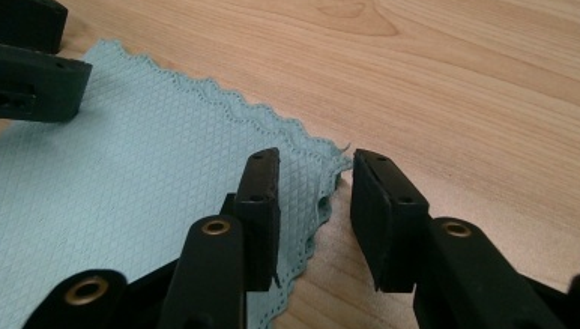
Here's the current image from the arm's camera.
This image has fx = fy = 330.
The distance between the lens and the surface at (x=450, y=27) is 14.6 cm.
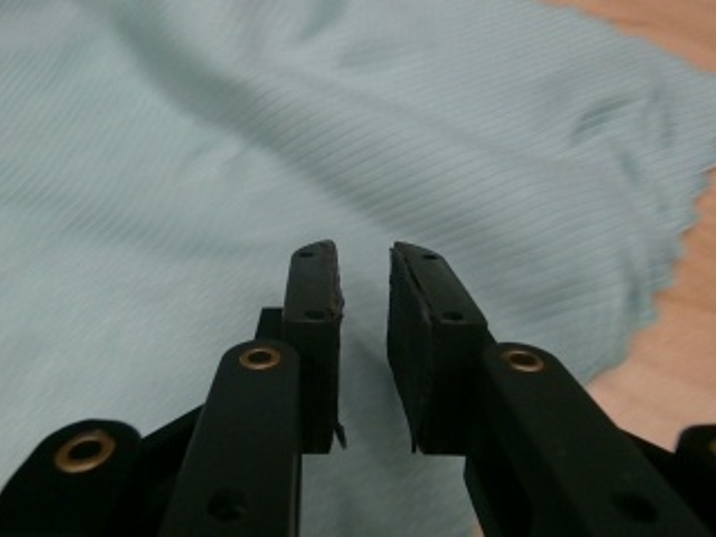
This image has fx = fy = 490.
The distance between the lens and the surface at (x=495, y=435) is 7.0 cm.
